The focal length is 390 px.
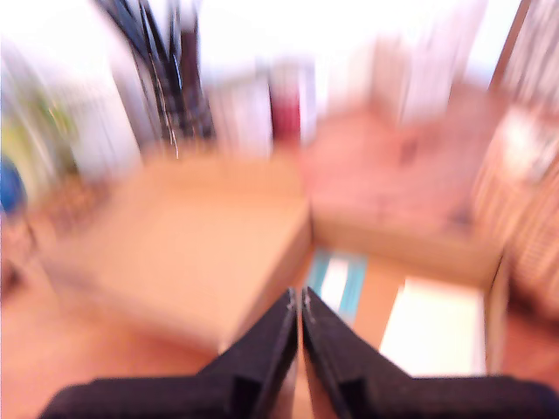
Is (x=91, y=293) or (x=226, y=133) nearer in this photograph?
(x=91, y=293)

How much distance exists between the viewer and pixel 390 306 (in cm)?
40.7

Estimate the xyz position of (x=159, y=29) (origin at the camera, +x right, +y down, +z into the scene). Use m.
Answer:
(-0.170, -0.250, 0.537)

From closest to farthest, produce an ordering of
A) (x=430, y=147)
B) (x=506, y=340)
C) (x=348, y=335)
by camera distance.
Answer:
(x=348, y=335) < (x=506, y=340) < (x=430, y=147)

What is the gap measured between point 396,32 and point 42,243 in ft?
2.13

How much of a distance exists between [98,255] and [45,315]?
90 millimetres

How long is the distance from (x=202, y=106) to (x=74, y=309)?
331mm

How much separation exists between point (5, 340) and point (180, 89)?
0.38m

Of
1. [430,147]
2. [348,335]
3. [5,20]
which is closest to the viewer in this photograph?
[348,335]

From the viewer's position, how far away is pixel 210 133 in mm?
622

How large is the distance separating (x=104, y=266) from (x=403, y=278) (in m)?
0.32

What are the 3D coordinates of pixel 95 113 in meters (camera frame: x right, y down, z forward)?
(-0.267, -0.142, 0.558)

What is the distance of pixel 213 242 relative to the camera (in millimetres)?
435

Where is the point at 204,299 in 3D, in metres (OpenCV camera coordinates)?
(-0.074, 0.079, 0.363)

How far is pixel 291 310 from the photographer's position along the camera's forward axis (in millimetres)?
113

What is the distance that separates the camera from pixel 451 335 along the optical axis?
14.84 inches

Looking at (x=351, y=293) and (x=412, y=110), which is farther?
(x=412, y=110)

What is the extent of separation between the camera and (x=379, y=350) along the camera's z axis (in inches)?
14.57

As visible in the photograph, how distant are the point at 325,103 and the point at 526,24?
15.26 inches

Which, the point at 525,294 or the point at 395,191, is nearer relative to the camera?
the point at 525,294

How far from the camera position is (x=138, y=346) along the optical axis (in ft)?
1.31

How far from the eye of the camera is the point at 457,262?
15.71 inches

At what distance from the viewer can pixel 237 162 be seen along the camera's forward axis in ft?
1.50
